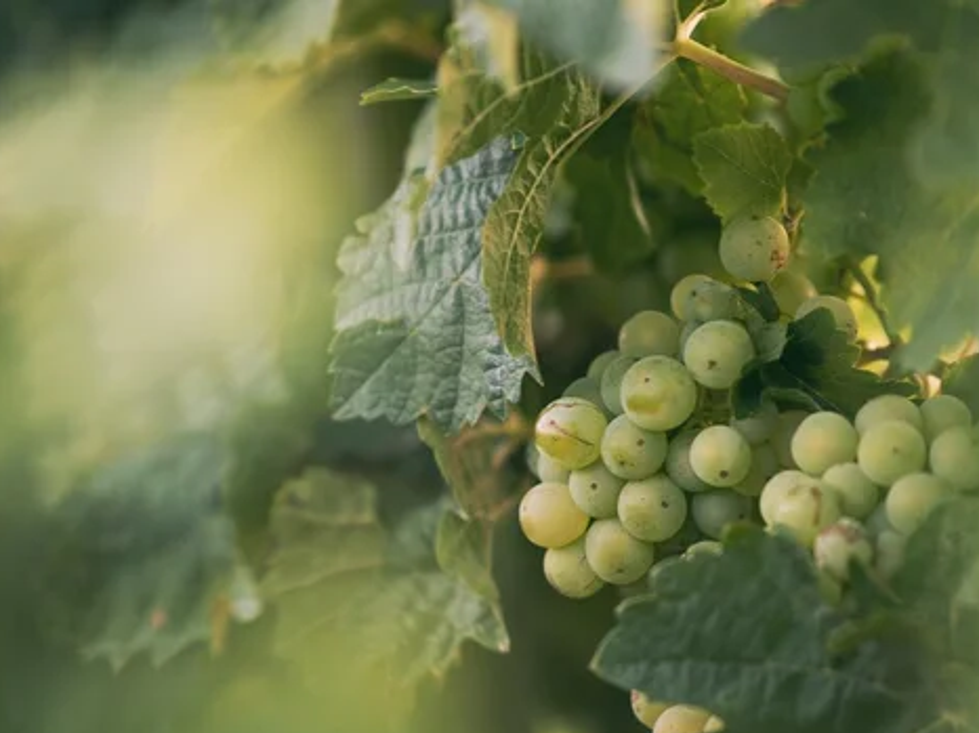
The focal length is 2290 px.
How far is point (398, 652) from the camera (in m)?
0.525
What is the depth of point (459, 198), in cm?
43.6
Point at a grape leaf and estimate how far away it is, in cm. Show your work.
Location: (425, 305)
Opposite edges: (400, 423), (461, 160)
Span in the image = √((461 − 400)² + (423 − 160)²) = 270 px
True span ≈ 5.3 cm
Distance from the camera = focal length × true span / span in the image = 2290 × 5.3 / 270 = 45.0 cm
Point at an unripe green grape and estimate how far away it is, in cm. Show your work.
Location: (658, 393)
Opposite edges: (620, 385), (696, 402)
Span in the image = √((696 − 620)² + (402 − 385)²) = 78 px
True span ≈ 1.4 cm
Distance from the camera = focal length × true span / span in the image = 2290 × 1.4 / 78 = 41.1 cm
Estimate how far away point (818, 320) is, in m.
0.411
